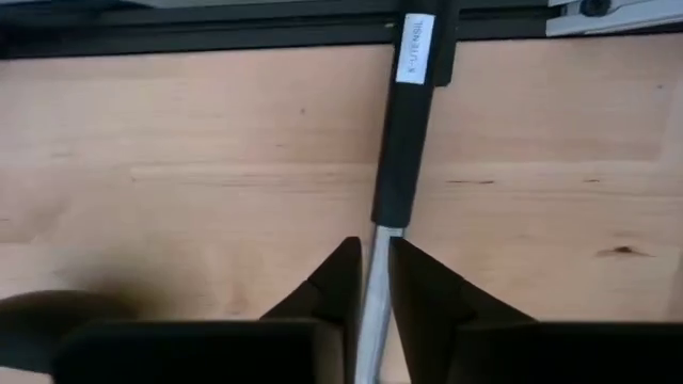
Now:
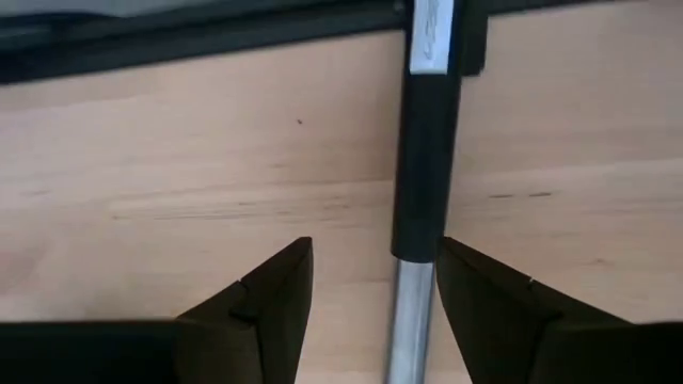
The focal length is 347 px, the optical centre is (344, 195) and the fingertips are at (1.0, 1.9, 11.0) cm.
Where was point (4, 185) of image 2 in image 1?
[31, 146]
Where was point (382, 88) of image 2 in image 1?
[371, 90]
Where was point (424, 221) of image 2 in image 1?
[397, 198]
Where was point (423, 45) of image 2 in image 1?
[407, 60]
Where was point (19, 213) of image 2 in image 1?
[44, 172]
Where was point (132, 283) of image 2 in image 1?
[145, 237]
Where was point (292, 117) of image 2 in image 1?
[298, 107]
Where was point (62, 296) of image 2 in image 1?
[80, 247]
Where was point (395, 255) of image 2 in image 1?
[374, 222]
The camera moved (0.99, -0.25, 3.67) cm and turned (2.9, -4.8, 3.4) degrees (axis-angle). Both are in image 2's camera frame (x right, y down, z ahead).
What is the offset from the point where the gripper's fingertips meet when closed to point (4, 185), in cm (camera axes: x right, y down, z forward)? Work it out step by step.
In image 1: (31, 146)
Lens distortion: small
Corrected for the turn = (31, 146) rotated by (-2.9, 4.8, -3.4) degrees = (80, 183)
Disparity in x = 80 − 4 = 76 px
Pixels from centre = 80 − 344 = -264 px
Depth = (focal length × move right − pixels from centre × move ahead) ÷ disparity = (347 × 0.99 − (-264) × 3.67) ÷ 76 = (343.53 − (-968.88)) ÷ 76 = 1312.41 ÷ 76 = 17.3 cm
Right of the camera ≈ -17.2 cm
Down from the camera ≈ -0.5 cm
Offset = (right, down, depth) − fingertips = (-17.2, -0.5, 17.3) − (1.0, 1.9, 11.0) = (-18.2, -2.4, 6.3) cm
Would the fingertips close on that exact spot? no
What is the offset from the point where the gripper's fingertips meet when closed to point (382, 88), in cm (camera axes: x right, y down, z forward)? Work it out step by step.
In image 1: (371, 90)
Lens distortion: small
Corrected for the turn = (371, 90) rotated by (-2.9, 4.8, -3.4) degrees = (394, 106)
Disparity in y = 106 − 88 = 18 px
Pixels from centre = 106 − 195 = -89 px
Depth = (focal length × move down − pixels from centre × move ahead) ÷ disparity = (347 × (-0.25) − (-89) × 3.67) ÷ 18 = (-86.75 − (-326.63)) ÷ 18 = 239.88 ÷ 18 = 13.3 cm
Right of the camera = (x − centre x) × depth ÷ focal length = (382 − 344) × 13.3 ÷ 347 = 1.5 cm
Down from the camera = (y − centre y) × depth ÷ focal length = (88 − 195) × 13.3 ÷ 347 = -4.1 cm
Offset = (right, down, depth) − fingertips = (1.5, -4.1, 13.3) − (1.0, 1.9, 11.0) = (0.5, -6.0, 2.3) cm
Would the fingertips close on that exact spot? no
